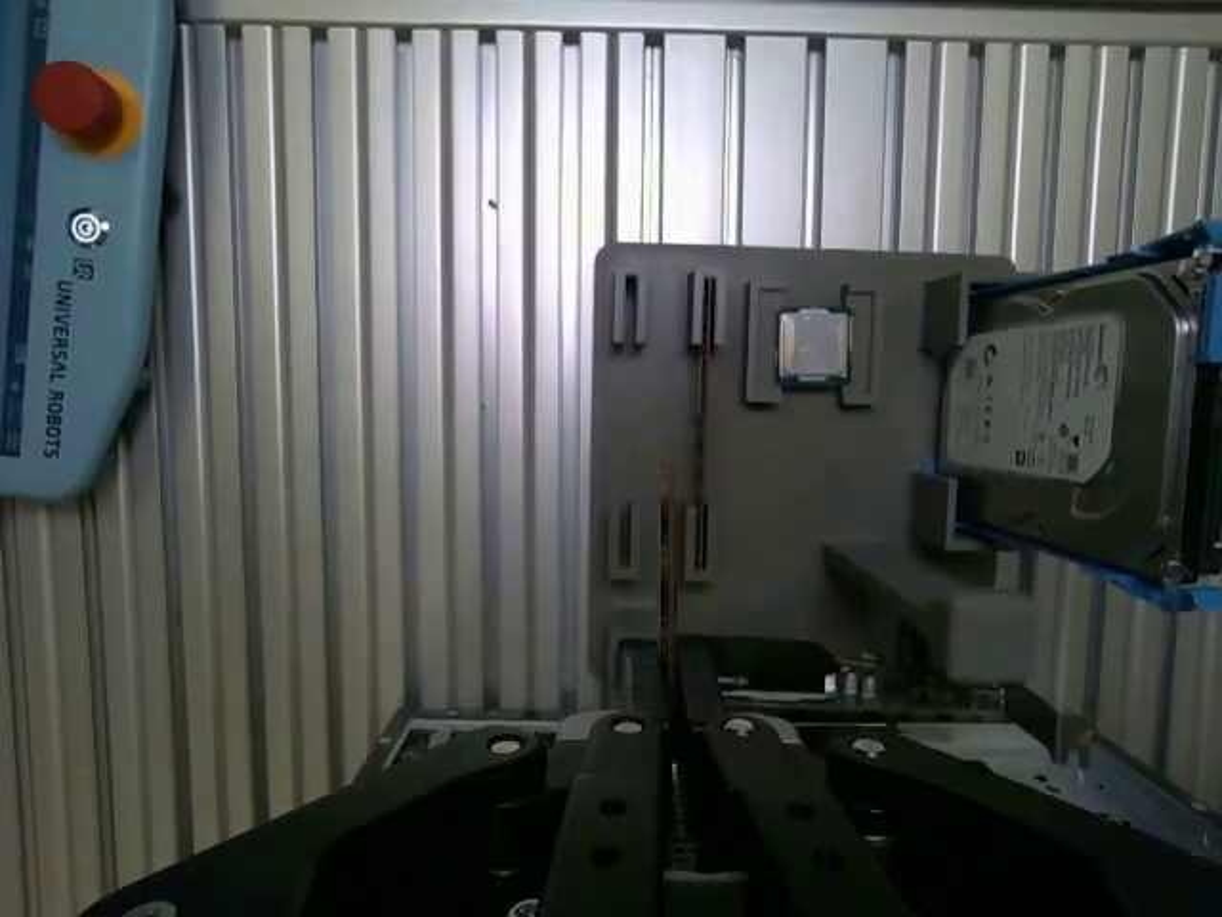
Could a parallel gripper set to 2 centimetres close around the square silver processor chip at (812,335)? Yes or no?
no
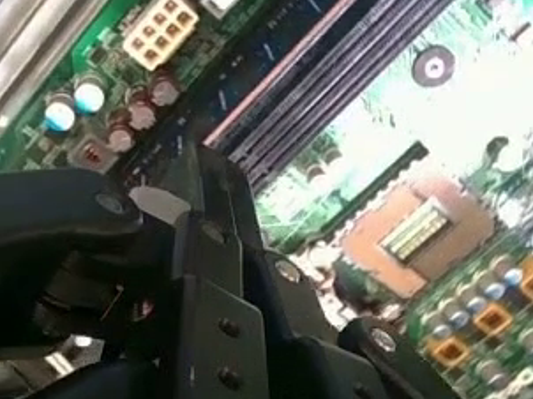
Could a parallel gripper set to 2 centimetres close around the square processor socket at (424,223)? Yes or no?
no
